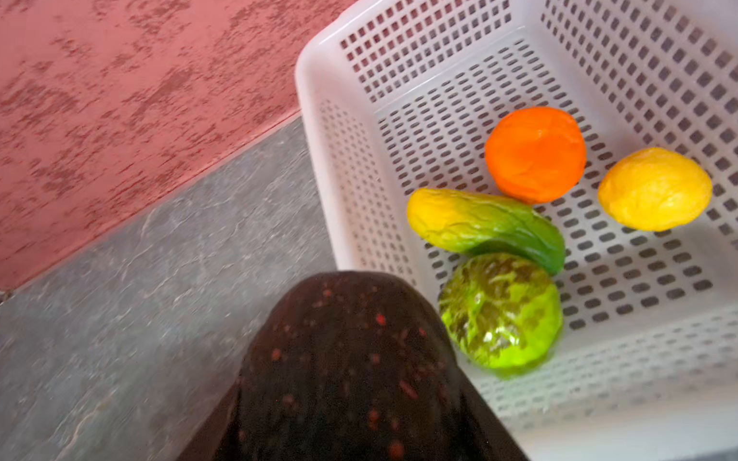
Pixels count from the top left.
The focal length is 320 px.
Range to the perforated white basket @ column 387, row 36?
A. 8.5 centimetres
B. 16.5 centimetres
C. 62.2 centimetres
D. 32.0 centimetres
D
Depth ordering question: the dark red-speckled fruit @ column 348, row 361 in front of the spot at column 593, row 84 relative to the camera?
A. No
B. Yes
B
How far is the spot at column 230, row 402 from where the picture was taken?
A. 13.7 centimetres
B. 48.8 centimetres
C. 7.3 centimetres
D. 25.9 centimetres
C
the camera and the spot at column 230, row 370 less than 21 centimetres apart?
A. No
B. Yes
A
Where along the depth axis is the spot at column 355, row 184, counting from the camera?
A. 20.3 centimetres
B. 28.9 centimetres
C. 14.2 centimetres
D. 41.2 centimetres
B
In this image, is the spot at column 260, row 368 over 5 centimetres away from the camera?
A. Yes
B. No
A
